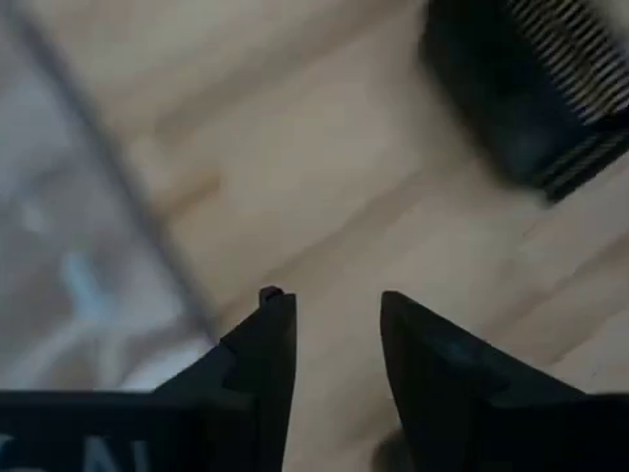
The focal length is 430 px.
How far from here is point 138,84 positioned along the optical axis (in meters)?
0.28

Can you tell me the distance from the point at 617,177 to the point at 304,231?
25.5cm

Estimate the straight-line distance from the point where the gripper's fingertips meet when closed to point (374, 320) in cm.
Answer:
21.0

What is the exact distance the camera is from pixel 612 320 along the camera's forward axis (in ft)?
1.11

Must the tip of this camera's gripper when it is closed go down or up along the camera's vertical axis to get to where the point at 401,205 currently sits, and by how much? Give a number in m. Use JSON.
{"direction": "up", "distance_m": 0.043}

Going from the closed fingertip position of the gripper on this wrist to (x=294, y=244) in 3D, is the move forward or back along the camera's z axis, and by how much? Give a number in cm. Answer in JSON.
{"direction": "forward", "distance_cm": 19.2}

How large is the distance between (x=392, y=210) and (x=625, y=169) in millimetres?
196

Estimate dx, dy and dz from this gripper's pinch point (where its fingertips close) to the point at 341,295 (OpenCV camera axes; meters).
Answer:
(0.011, 0.023, 0.198)

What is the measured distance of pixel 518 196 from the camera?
1.074ft

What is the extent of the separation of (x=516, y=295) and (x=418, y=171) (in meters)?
0.12

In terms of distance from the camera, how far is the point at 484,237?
0.32m

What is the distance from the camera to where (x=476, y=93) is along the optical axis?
1.017ft

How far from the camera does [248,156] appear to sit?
297 millimetres

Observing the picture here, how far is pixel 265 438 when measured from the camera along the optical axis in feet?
0.22

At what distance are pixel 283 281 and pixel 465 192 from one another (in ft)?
0.50

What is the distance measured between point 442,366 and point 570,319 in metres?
0.32

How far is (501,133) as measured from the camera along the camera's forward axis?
31.4 cm

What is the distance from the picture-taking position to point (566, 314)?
1.096 feet

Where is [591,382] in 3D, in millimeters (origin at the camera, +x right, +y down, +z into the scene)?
(220, 116, 338)

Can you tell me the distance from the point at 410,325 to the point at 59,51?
0.996 feet

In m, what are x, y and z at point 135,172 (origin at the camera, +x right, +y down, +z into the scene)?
(-0.122, -0.043, 0.285)

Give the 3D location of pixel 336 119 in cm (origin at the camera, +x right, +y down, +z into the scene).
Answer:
(1.5, -8.3, 30.6)
